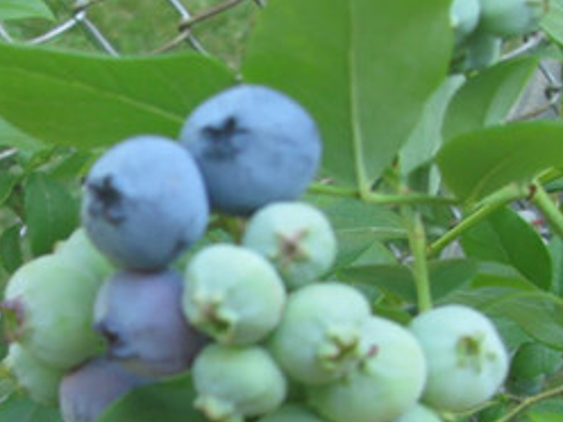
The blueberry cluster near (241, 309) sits 28 centimetres from the camera.
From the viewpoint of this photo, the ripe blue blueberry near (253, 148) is 28 centimetres away.
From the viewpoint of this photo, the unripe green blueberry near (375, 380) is 28 centimetres away.
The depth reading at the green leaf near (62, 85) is 29 centimetres.
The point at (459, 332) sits 30 centimetres from the camera.
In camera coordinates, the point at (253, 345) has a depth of 28 centimetres.
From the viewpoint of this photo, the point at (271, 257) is 28 centimetres away.
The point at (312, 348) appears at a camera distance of 28 centimetres.
